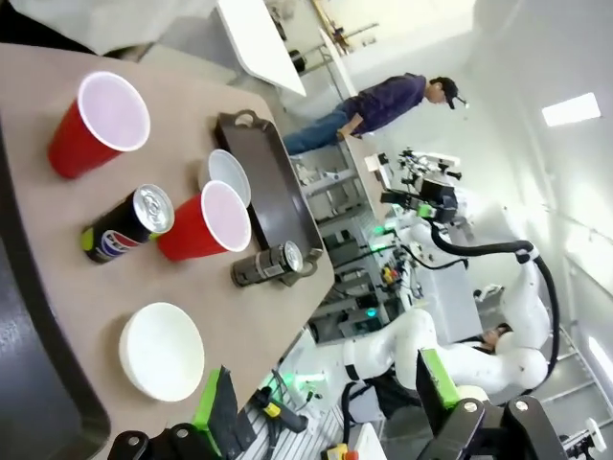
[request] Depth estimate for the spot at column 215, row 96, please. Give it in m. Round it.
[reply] 0.74 metres.
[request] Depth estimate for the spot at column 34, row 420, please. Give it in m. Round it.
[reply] 0.22 metres.
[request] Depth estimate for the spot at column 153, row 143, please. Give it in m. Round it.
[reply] 0.52 metres.
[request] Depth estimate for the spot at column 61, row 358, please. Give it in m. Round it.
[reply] 0.27 metres.
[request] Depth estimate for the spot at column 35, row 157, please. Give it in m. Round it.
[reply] 0.32 metres.
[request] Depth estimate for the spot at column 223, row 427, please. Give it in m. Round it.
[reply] 0.11 metres.
